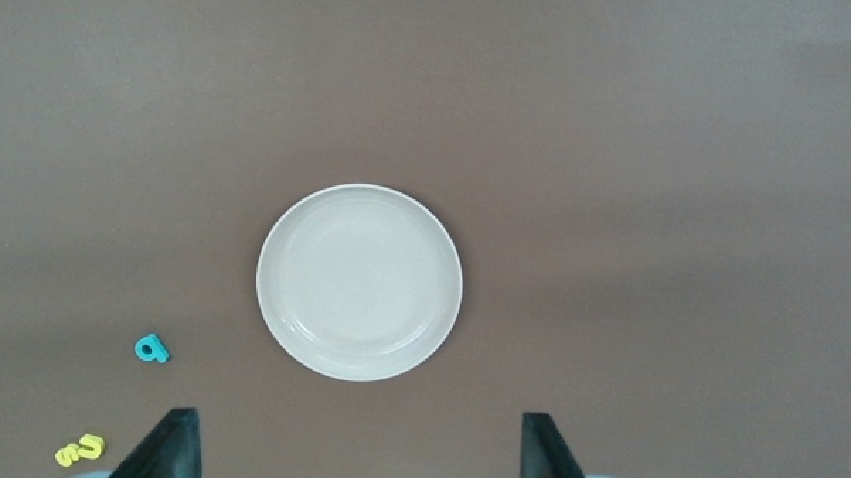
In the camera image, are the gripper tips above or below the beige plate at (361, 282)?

The gripper tips appear below the beige plate at (361, 282) in the camera image.

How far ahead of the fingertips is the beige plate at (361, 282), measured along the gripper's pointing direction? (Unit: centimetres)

That'd be 38.3cm.

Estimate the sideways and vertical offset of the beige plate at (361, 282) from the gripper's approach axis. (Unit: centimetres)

Move the gripper 2.5cm left and 4.1cm down.

